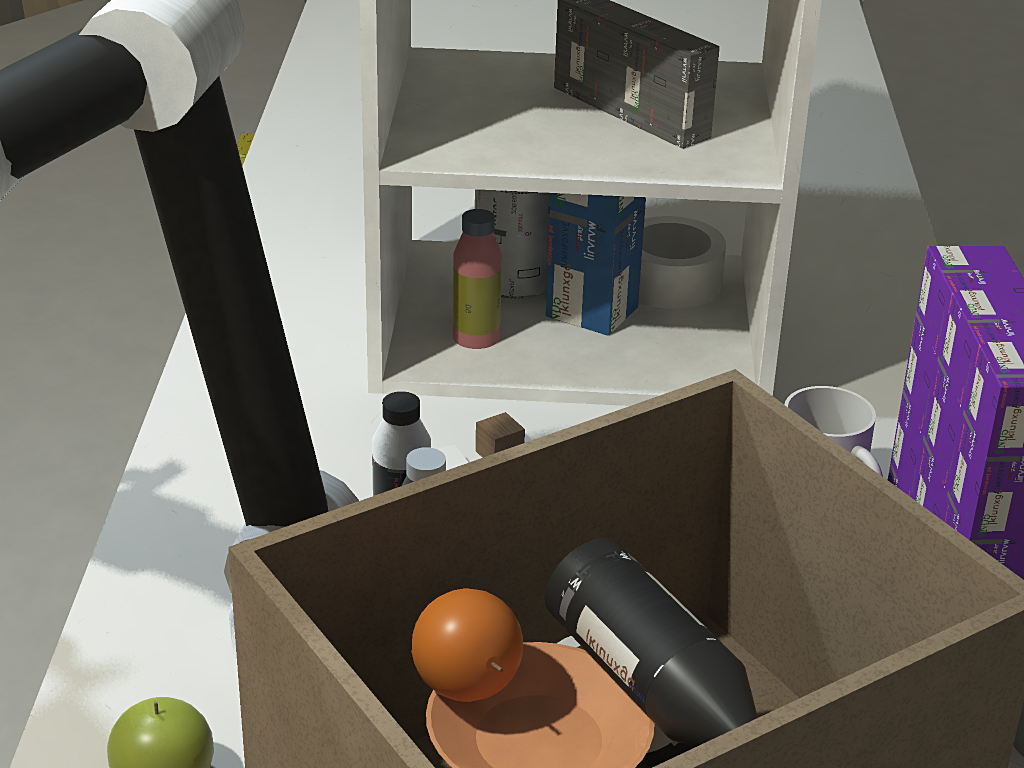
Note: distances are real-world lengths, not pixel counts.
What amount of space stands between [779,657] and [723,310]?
521 mm

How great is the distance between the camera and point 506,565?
124.5 cm

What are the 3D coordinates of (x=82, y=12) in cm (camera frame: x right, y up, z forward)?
(-107.4, 92.9, 451.6)

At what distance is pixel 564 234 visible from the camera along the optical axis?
66.91 inches

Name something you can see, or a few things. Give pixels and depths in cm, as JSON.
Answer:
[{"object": "box", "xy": [637, 69], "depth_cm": 159.7}]

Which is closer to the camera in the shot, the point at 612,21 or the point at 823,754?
the point at 823,754

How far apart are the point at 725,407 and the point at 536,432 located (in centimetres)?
34.6

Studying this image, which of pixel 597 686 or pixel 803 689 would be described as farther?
pixel 803 689

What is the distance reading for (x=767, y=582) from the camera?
1320 millimetres

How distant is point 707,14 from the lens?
2.475 meters

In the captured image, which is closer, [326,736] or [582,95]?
[326,736]

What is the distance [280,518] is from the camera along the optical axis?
127.0 centimetres

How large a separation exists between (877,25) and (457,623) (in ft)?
12.354

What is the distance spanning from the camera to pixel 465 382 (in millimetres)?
1656

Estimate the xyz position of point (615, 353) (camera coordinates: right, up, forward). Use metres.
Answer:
(0.098, 0.029, 1.705)

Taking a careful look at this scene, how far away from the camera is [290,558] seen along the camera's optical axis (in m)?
1.129

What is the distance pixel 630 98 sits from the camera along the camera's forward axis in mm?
1617

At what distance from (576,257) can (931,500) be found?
47.0 cm
